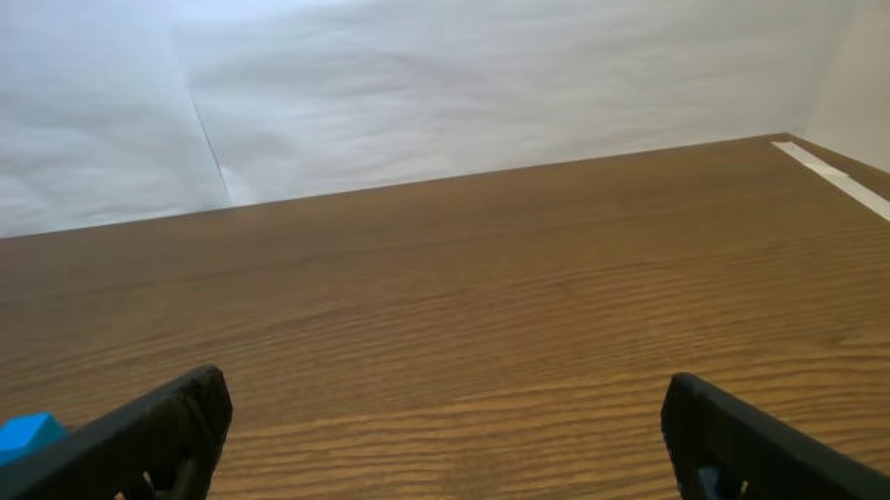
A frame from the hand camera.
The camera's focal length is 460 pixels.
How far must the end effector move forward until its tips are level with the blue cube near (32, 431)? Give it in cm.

12.5 cm or so.

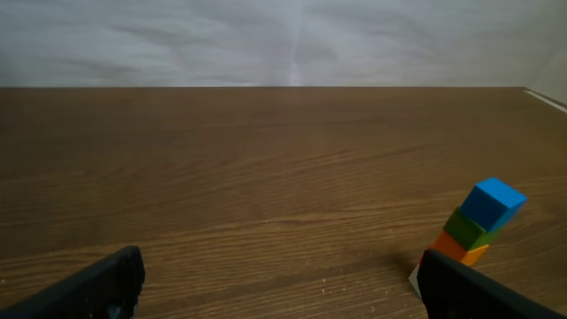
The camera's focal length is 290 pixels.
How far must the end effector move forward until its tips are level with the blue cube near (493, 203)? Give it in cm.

11.4 cm or so.

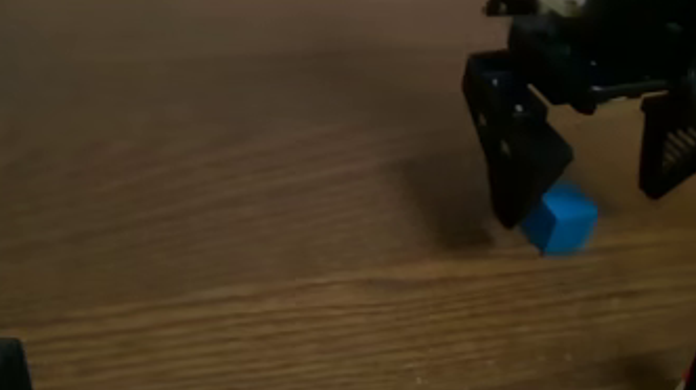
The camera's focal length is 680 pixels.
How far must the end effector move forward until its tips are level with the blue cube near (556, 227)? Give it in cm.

23.2 cm or so.

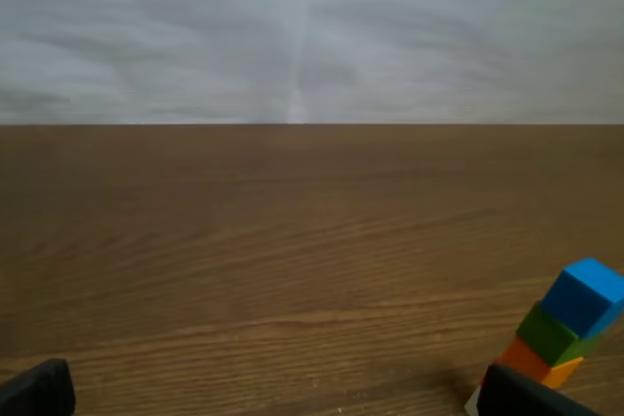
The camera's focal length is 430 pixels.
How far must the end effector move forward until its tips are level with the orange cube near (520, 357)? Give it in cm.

13.3 cm or so.

